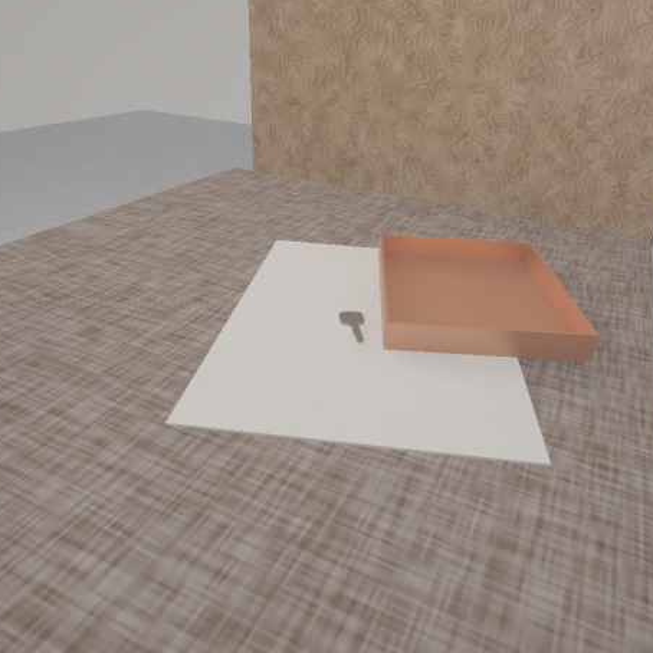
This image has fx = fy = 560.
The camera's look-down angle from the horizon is 29°.
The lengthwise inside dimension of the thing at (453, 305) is 21.0 centimeters.
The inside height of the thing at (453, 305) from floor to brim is 2.3 centimeters.
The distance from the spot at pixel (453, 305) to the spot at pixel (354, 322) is 10.8 centimeters.
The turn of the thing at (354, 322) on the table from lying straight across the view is 82°.
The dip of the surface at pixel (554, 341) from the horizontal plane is 90°.
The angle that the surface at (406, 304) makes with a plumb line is 90°.
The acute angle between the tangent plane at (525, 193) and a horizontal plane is 90°.
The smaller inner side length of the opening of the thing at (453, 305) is 17.1 centimeters.
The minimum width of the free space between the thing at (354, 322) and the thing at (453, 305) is 1.6 centimeters.
